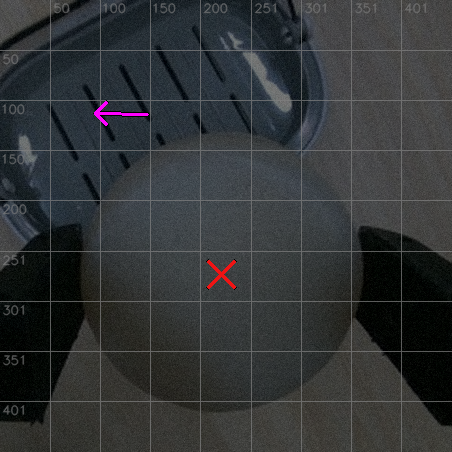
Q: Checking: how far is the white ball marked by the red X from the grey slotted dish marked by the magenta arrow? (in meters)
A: 0.126 m
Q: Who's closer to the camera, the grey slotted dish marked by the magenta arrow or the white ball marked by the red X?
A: the white ball
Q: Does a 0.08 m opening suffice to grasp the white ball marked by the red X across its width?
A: yes
